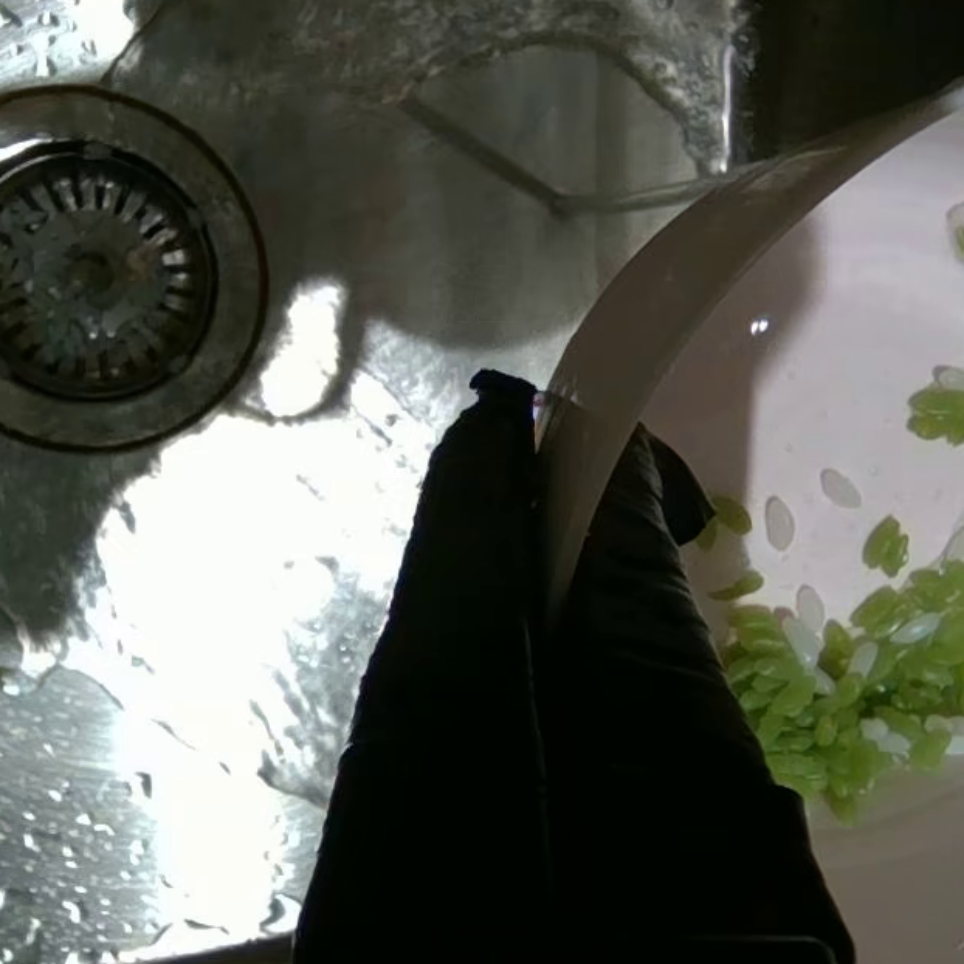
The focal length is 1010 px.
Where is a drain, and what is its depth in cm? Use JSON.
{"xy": [76, 264], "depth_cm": 31.8}
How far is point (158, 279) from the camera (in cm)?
32.7
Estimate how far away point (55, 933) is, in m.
0.39
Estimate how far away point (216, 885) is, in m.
0.40
